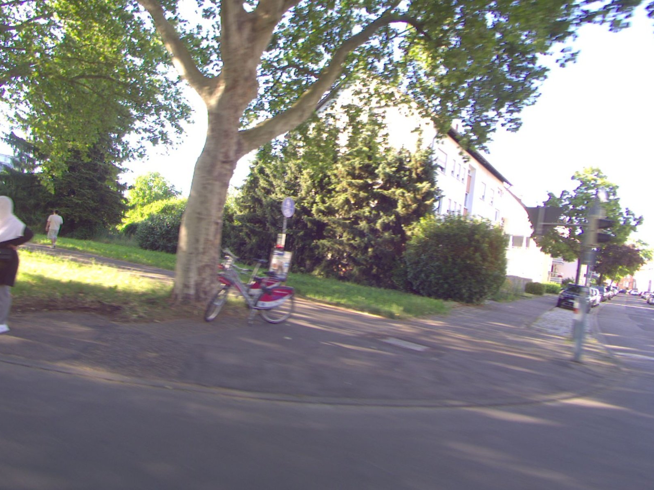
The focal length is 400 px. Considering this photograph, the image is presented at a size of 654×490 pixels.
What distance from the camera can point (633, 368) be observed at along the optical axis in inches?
343

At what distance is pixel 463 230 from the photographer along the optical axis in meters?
18.0

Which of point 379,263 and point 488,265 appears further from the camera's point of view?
point 379,263

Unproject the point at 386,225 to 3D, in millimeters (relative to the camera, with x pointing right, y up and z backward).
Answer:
(3057, 963, -21210)

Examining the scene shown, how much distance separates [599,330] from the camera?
16.2 metres

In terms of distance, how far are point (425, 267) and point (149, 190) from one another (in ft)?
225

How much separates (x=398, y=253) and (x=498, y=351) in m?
12.7

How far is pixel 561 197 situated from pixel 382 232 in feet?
60.1

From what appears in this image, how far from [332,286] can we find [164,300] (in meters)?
10.8

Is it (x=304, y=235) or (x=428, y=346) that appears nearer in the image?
(x=428, y=346)

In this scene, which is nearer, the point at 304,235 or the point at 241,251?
the point at 304,235

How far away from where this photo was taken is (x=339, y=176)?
23.0 m

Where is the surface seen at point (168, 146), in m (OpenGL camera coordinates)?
(-7.21, 4.29, -18.08)

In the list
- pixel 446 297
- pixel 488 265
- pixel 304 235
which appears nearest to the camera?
pixel 488 265

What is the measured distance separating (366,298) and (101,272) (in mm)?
8136

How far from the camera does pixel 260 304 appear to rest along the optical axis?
7.03 m

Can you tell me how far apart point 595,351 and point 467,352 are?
15.0 ft

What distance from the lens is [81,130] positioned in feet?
62.7

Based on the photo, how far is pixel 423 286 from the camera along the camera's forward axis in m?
18.5

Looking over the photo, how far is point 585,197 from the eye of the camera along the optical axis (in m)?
28.3

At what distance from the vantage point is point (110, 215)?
121 ft

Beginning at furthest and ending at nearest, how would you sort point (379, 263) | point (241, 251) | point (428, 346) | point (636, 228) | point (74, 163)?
point (74, 163) → point (636, 228) → point (241, 251) → point (379, 263) → point (428, 346)

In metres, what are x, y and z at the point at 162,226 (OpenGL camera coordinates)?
(-12.23, 1.33, -29.37)
